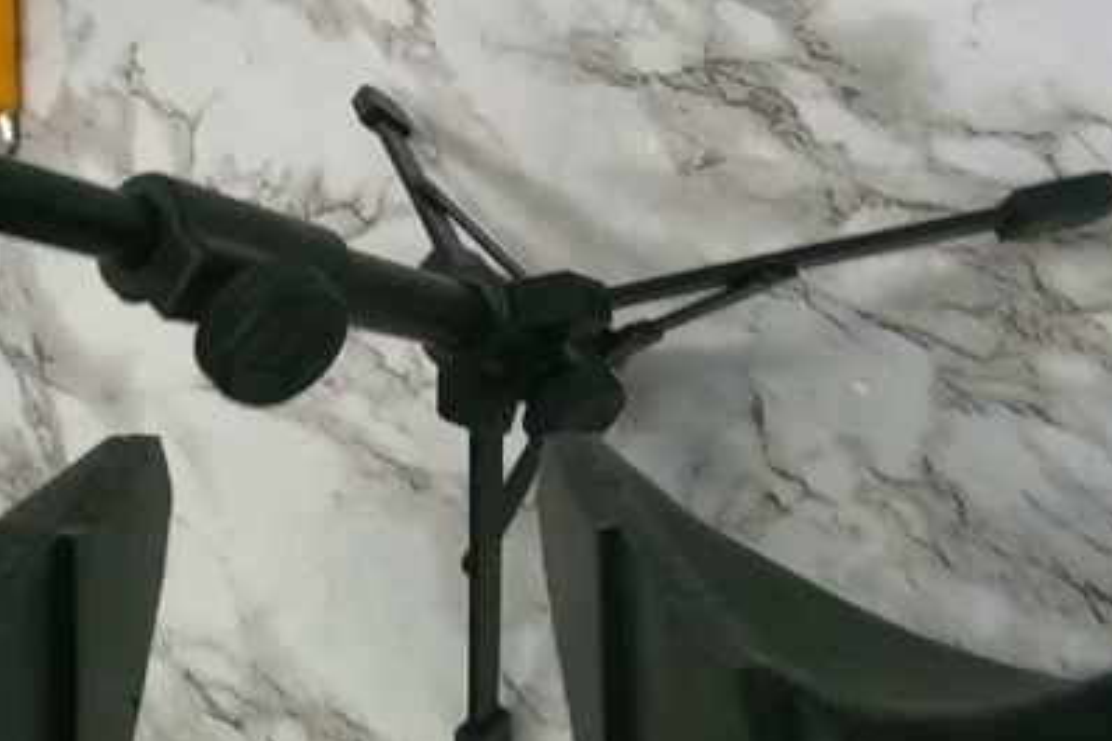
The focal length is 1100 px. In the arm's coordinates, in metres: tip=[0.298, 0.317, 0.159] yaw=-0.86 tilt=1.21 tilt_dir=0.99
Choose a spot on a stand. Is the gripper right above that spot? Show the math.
Stand: at (532, 345)
Going straight down, the gripper lands at: (722, 517)
Error right in the image ≈ -0.014 m
Error up in the image ≈ 0.033 m
Image right, in the arm's axes = (cos(yaw), sin(yaw)) = (cos(-0.86), sin(-0.86)) = (0.652, -0.758)
Image up, in the arm's axes = (-sin(yaw), cos(yaw)) = (0.758, 0.652)
Move = error right × image right + error up × image up = -0.014 × (0.652, -0.758) + 0.033 × (0.758, 0.652) = (0.016, 0.032) m
New position = tip + move = (0.298, 0.317) + (0.016, 0.032) = (0.314, 0.349) m
Distance to move = √(0.016² + 0.032²) = 0.036 m
Lined up (within 0.02 m)? 0.036 ≥ 0.02, so no
